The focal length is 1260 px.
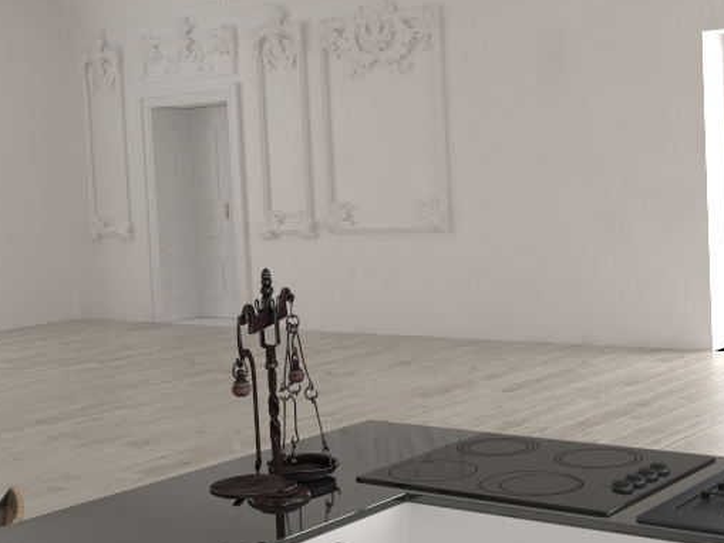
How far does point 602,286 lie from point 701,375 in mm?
1890

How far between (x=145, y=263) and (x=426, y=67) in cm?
443

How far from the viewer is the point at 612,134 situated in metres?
10.5

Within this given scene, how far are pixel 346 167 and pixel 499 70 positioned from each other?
2.02 metres

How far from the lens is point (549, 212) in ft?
36.0

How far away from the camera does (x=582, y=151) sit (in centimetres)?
1071

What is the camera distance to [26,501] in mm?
6459

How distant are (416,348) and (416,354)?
13.7 inches

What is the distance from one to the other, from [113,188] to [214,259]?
4.71 ft

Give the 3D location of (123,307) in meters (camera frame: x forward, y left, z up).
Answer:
(14.77, 2.75, -0.41)

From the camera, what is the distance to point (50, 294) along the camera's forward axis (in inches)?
591

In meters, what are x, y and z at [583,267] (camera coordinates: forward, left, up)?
(10.81, -1.92, 0.03)

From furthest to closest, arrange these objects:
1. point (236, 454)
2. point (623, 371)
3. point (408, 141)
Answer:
point (408, 141), point (623, 371), point (236, 454)

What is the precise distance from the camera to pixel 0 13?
47.3ft

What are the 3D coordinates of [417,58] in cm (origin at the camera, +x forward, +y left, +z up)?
(1175, -52, 200)

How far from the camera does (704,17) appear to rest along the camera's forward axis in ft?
32.4

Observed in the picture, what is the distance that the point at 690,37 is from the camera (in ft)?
32.7

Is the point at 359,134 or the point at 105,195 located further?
the point at 105,195

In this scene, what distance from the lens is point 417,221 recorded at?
11.9 m

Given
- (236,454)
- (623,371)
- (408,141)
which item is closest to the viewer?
(236,454)

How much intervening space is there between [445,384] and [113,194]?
6731 mm

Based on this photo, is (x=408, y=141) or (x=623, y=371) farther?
(x=408, y=141)
